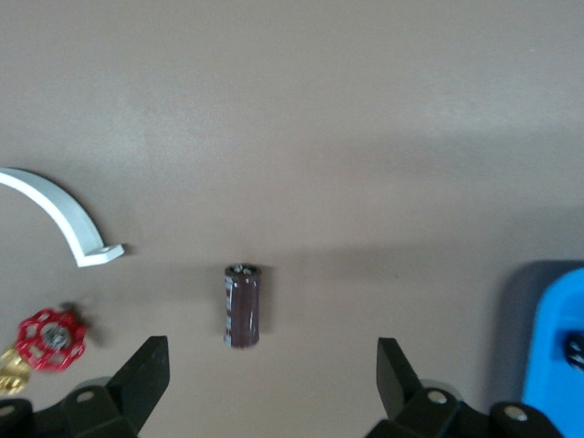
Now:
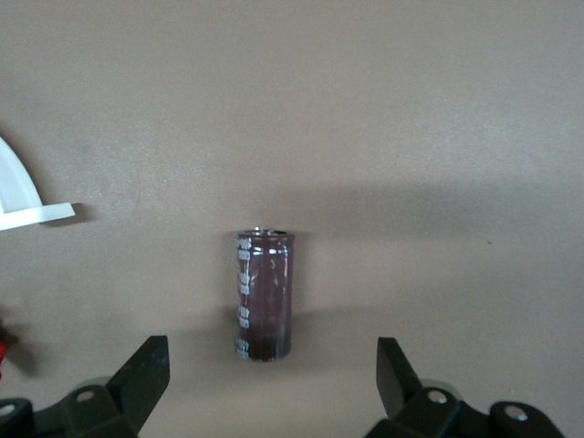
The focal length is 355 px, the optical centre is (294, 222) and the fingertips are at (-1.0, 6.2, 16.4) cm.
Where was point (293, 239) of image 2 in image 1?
[260, 274]
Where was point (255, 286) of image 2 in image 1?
[234, 305]
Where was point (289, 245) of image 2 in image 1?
[256, 280]
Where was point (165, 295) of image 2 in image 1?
[182, 301]
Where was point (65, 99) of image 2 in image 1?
[115, 176]
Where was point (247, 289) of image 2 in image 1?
[230, 306]
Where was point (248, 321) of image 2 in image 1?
[230, 325]
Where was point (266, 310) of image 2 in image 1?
[242, 319]
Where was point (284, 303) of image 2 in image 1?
[253, 314]
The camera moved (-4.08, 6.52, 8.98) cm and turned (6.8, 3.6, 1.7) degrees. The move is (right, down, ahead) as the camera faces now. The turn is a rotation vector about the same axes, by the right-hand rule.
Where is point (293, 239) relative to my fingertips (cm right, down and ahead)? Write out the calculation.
Same point in image 1: (260, 274)
Lens distortion: small
Corrected for the turn = (260, 274) rotated by (-6.8, -3.6, -1.7) degrees = (238, 320)
Parallax in y = 320 - 239 = 81 px
Pixels from centre = 320 - 222 = 98 px
Depth = (focal length · move down - pixels from centre · move ahead) / parallax = (355 · 6.52 - 98 · 8.98) / 81 = (2314.6 - 880.04) / 81 = 1434.56 / 81 = 17.7 cm
Right of the camera = (x - centre x) · depth / focal length = (293 - 294) · 17.7 / 355 = 0.0 cm
Down from the camera = (y - centre y) · depth / focal length = (239 - 222) · 17.7 / 355 = 0.8 cm
Offset = (right, down, depth) - fingertips = (0.0, 0.8, 17.7) - (-1.0, 6.2, 16.4) = (1.0, -5.4, 1.3) cm
Would closing now pinch that exact spot? no
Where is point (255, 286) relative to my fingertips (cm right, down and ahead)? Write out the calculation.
Same point in image 1: (234, 305)
Lens distortion: small
Corrected for the turn = (234, 305) rotated by (-6.8, -3.6, -1.7) degrees = (211, 355)
Parallax in y = 355 - 286 = 69 px
Pixels from centre = 355 - 222 = 133 px
Depth = (focal length · move down - pixels from centre · move ahead) / parallax = (355 · 6.52 - 133 · 8.98) / 69 = (2314.6 - 1194.34) / 69 = 1120.26 / 69 = 16.2 cm
Right of the camera = (x - centre x) · depth / focal length = (255 - 294) · 16.2 / 355 = -1.8 cm
Down from the camera = (y - centre y) · depth / focal length = (286 - 222) · 16.2 / 355 = 2.9 cm
Offset = (right, down, depth) - fingertips = (-1.8, 2.9, 16.2) - (-1.0, 6.2, 16.4) = (-0.8, -3.3, -0.2) cm
Would closing now pinch that exact spot? no
